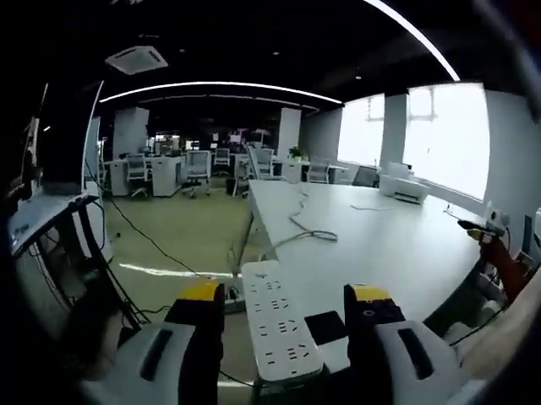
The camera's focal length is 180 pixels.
what depth is the surface at (249, 256) at
I need it in cm.
157 cm
Work out how far the surface at (347, 236) is from the camera's viewpoint. I need it in cm.
50 cm
Is the surface at (219, 211) more remote from the camera than the surface at (246, 267)? (Y/N)
Y
Give the depth of the surface at (391, 194) relative to the camera. I need it in cm.
123 cm
The surface at (175, 186): less than 140 cm from camera? (Y/N)
N
Please estimate how far the surface at (249, 256) lies from the surface at (219, 211). I need it in cm.
130 cm
Is the surface at (336, 137) less than 620 cm out from the lens? (Y/N)
Y
